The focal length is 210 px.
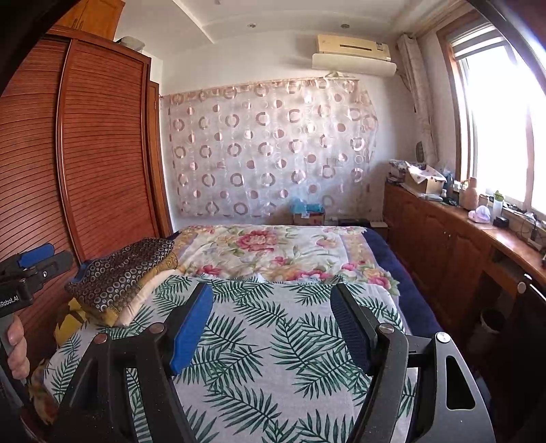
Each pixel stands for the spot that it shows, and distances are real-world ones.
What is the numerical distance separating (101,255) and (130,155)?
0.596 m

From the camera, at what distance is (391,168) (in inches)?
70.22

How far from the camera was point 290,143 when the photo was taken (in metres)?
1.896

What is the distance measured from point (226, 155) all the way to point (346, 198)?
1264 mm

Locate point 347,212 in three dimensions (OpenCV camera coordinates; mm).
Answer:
(753, -197, 2070)

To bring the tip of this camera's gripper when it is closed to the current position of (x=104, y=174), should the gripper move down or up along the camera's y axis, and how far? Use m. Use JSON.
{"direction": "up", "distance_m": 0.329}

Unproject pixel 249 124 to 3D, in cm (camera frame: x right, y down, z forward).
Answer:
(-22.2, -103.5, 185.2)

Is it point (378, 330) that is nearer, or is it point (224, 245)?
point (378, 330)

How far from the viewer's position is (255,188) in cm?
208.9

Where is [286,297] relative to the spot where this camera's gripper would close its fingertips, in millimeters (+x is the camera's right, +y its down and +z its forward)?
(27, 99, 299)

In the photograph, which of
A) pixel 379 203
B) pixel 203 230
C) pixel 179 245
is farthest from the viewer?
pixel 379 203

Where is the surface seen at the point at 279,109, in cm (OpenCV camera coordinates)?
(6.2, -116.2, 177.5)

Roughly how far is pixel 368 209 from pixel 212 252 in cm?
161.3

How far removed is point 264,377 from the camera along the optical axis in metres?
0.255

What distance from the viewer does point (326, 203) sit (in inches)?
81.37

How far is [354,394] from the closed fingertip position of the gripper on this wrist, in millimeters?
232

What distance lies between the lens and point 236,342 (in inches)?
12.63

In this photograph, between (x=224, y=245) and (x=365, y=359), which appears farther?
(x=224, y=245)

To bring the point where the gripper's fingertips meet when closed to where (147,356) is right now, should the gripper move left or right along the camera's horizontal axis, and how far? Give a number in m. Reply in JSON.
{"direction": "left", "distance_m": 0.045}

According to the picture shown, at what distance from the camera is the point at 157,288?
0.458 m

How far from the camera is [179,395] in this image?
0.215 meters

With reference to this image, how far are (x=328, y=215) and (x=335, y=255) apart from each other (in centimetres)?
104.5

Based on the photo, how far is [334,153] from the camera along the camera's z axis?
187.7 centimetres

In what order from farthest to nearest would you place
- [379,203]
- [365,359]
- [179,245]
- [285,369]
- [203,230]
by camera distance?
[379,203] → [203,230] → [179,245] → [285,369] → [365,359]

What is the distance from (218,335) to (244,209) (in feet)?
6.236

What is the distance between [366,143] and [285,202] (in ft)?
3.341

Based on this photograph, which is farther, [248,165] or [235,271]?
[248,165]
